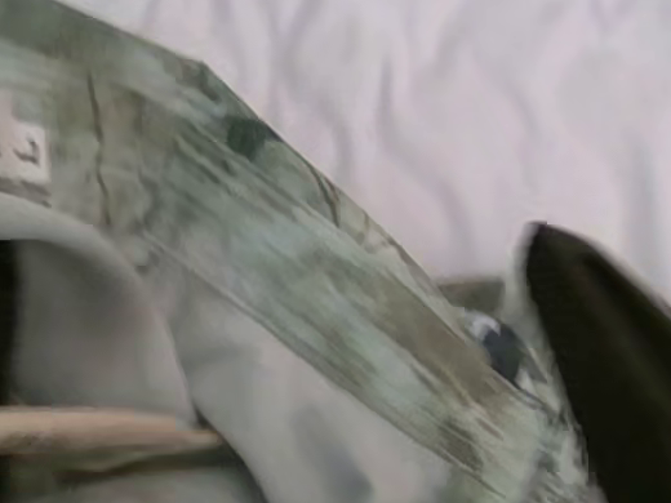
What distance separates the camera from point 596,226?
38.7 centimetres

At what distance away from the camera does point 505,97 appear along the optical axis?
408 mm

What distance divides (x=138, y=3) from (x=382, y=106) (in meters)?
0.13

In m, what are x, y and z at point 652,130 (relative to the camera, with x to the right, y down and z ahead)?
(0.144, -0.055, 0.409)

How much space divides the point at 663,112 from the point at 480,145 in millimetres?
89

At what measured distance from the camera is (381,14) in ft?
1.38

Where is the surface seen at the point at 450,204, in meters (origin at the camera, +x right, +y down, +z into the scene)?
(0.049, -0.021, 0.382)

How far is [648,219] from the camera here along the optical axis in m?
0.39

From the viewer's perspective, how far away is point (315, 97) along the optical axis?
397 mm

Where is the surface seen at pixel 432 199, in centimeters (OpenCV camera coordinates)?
(4.2, -2.3, 38.2)

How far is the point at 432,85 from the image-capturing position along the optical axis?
0.41 meters

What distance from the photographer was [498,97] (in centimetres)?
40.7

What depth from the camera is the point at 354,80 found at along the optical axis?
0.40 meters

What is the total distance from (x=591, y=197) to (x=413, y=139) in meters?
0.08

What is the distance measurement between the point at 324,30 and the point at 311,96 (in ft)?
0.12

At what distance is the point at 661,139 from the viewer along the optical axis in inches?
16.06
